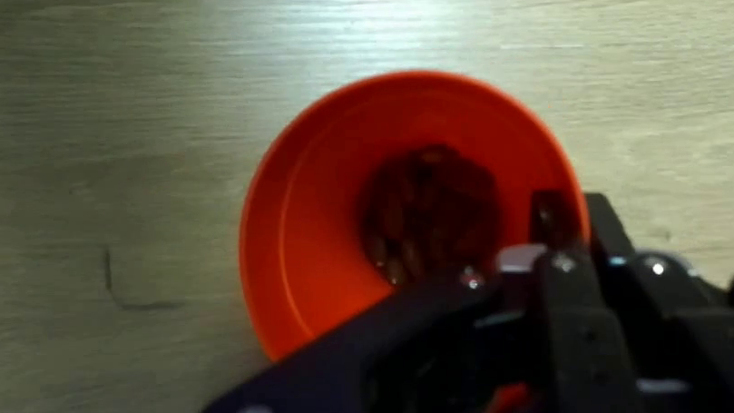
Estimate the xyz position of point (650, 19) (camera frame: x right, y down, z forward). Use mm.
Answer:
(143, -94, 318)

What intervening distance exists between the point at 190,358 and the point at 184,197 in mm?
70

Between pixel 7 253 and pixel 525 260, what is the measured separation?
0.770 ft

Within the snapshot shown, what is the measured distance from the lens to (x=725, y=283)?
329 millimetres

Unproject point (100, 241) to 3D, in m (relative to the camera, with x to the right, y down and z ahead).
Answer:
(-0.110, 0.014, 0.292)

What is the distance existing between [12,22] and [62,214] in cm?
8.1

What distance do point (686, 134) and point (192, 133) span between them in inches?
9.39

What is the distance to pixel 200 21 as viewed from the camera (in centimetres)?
29.3

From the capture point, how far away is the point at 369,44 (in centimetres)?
30.2

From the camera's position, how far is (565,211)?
151 mm

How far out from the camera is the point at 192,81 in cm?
29.3

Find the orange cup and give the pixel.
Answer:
(322,213)

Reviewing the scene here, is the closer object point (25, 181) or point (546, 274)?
point (546, 274)

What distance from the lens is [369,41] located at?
11.88 inches

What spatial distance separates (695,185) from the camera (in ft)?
1.067

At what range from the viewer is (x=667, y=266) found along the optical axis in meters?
0.122

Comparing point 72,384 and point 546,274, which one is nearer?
point 546,274

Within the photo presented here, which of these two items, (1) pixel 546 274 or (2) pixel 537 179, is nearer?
(1) pixel 546 274
